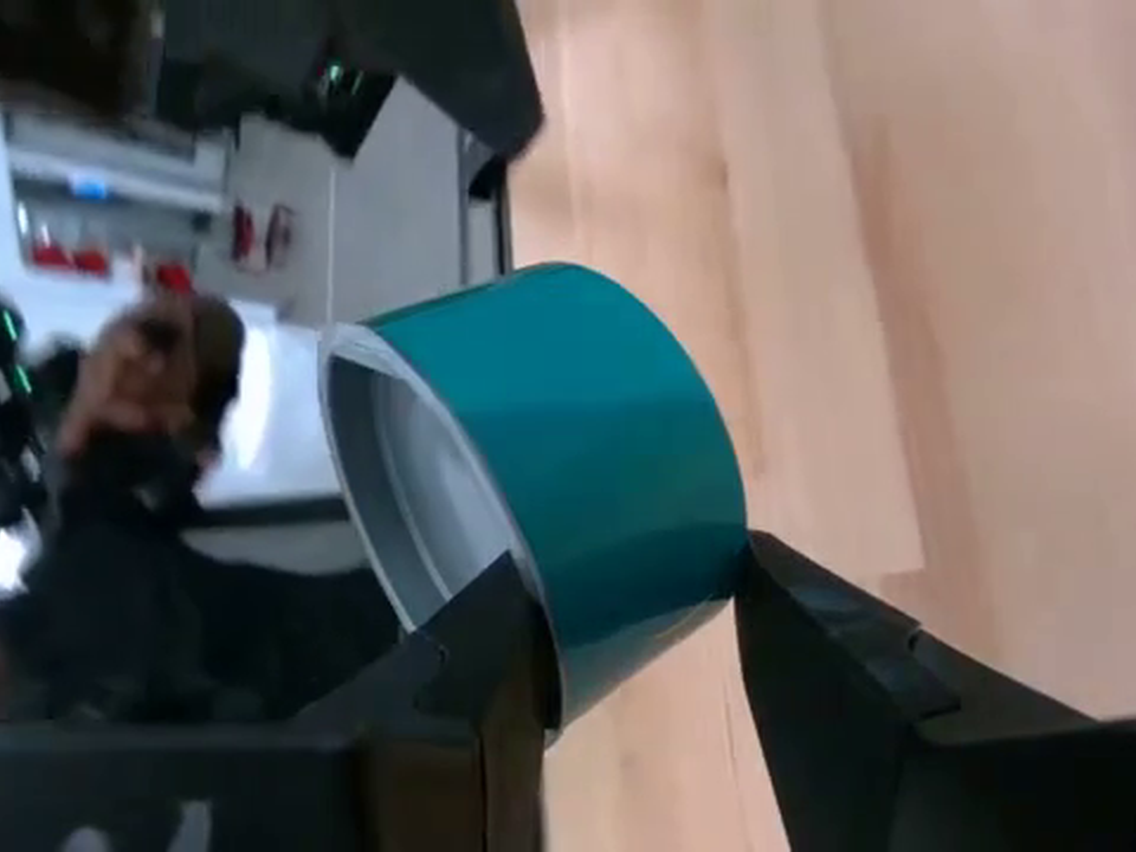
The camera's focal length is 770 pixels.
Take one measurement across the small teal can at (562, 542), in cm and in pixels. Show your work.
Real size: about 5.5 cm
Edges: (478, 289), (612, 689)
Apparent size = sqrt((612 - 478)^2 + (689 - 289)^2) = 422 px
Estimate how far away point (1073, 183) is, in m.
0.166
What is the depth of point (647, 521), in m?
0.093
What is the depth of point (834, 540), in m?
0.211
